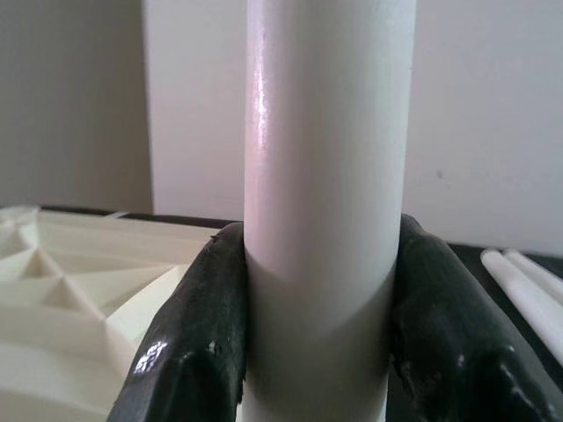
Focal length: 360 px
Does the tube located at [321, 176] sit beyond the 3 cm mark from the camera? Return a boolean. true
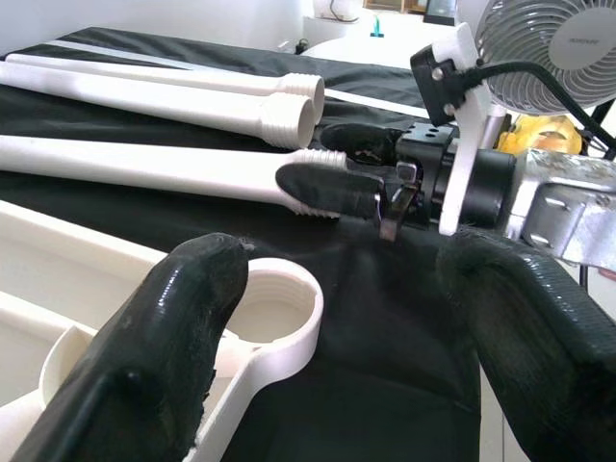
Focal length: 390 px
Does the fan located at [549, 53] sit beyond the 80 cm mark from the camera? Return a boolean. false
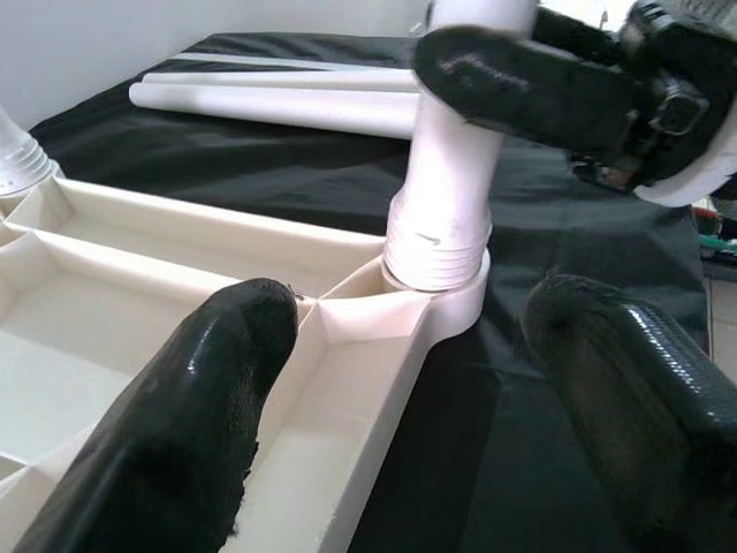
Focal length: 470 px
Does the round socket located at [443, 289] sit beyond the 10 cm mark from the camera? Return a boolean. true
